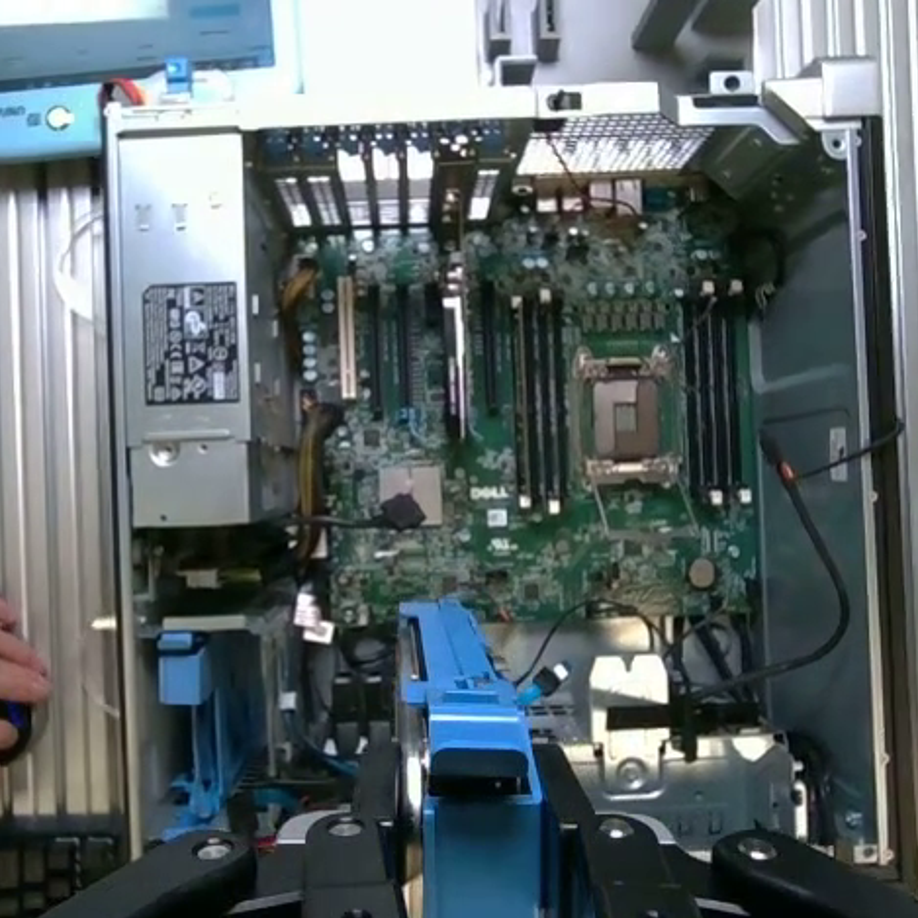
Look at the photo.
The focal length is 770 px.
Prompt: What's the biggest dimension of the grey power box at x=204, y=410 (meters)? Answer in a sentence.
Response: At full length, the grey power box at x=204, y=410 measures close to 0.209 m.

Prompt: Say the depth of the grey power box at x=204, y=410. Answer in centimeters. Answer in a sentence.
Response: Relative to the camera, the grey power box at x=204, y=410 sits at a depth of 40.9 cm.

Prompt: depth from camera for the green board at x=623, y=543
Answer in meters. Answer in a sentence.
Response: The green board at x=623, y=543 sits 0.554 m from the camera.

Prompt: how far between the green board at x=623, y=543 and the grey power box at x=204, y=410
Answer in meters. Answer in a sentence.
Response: The segment joining the green board at x=623, y=543 and the grey power box at x=204, y=410 has a length of 0.312 m.

